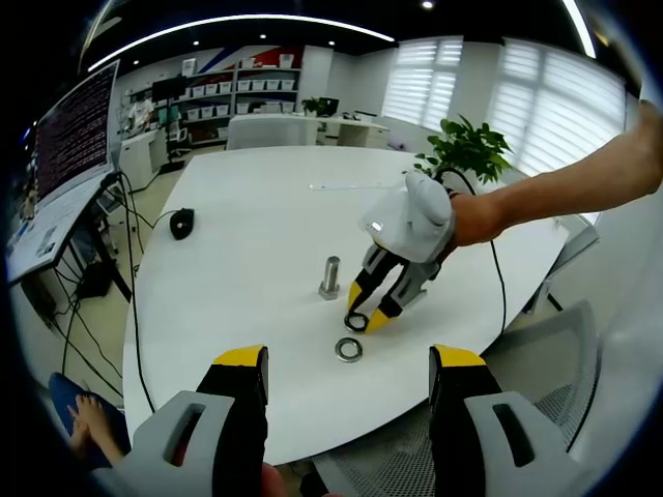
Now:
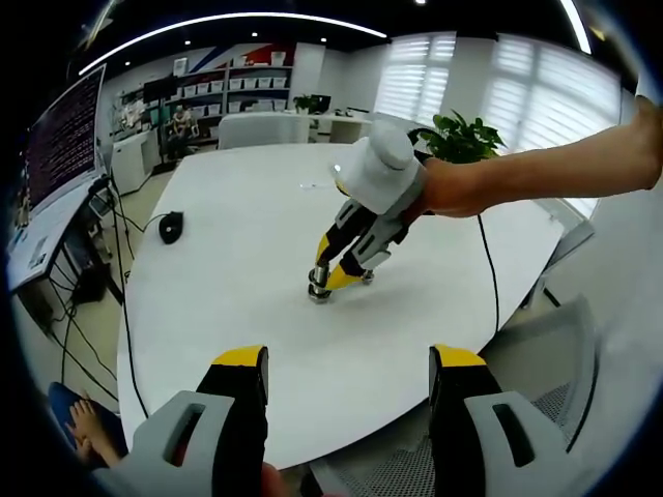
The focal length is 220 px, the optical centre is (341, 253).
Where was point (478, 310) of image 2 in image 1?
[483, 310]
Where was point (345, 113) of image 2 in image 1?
[353, 116]
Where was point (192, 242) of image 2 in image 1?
[202, 240]
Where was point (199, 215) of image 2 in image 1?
[210, 214]
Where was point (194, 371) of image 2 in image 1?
[201, 366]
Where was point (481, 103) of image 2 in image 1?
[487, 107]
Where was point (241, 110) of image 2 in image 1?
[250, 111]
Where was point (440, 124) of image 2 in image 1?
[447, 129]
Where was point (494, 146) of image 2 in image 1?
[500, 151]
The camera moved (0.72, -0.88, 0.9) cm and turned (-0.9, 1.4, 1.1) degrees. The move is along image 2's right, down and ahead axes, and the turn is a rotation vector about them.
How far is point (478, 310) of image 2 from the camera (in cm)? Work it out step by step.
Match in image 1: (483, 310)
Lens distortion: too large to triangulate
Depth ≈ 34.7 cm
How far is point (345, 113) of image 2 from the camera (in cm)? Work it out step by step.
Match in image 1: (353, 116)
Lens distortion: too large to triangulate
Depth ≈ 299.4 cm
